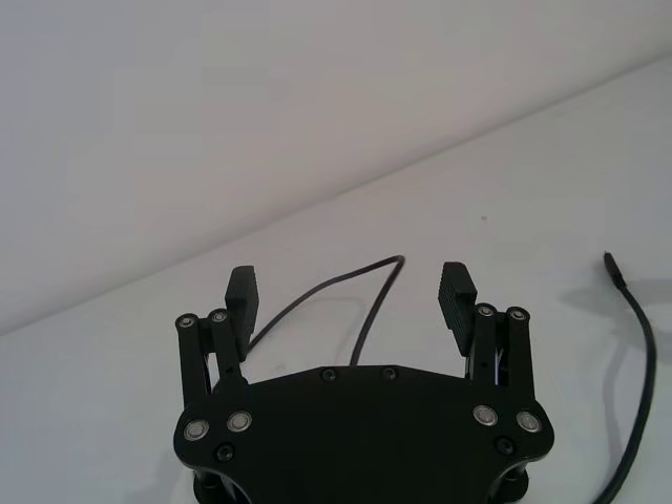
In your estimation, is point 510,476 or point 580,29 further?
point 580,29

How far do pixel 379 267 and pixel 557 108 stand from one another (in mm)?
368

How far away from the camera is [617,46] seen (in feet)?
1.779

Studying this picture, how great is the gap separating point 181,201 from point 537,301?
1.190 feet

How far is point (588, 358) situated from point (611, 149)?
292 millimetres

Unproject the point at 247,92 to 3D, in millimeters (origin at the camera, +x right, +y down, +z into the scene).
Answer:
(-88, -162, 414)

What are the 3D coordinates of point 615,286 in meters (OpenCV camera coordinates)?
(0.220, 0.025, 0.321)

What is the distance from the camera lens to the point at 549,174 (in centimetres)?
45.7

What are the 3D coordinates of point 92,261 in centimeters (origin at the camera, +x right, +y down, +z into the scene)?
(-26.6, 0.9, 45.0)

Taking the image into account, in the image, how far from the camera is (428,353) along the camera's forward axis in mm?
312

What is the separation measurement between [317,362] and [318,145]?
0.256m

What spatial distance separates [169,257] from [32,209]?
140 millimetres

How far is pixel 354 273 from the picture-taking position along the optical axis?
394mm

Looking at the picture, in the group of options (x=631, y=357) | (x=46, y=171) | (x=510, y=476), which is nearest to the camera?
(x=510, y=476)

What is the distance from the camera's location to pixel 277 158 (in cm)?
46.3

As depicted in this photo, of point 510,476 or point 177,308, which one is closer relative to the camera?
point 510,476

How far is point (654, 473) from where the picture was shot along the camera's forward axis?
0.221m

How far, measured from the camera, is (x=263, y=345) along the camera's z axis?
35.3cm

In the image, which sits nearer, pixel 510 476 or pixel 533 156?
pixel 510 476

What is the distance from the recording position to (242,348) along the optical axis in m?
0.148

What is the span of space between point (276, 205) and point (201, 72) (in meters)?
0.166

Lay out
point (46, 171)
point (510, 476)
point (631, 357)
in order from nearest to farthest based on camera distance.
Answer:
point (510, 476), point (631, 357), point (46, 171)

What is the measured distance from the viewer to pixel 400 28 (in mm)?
432
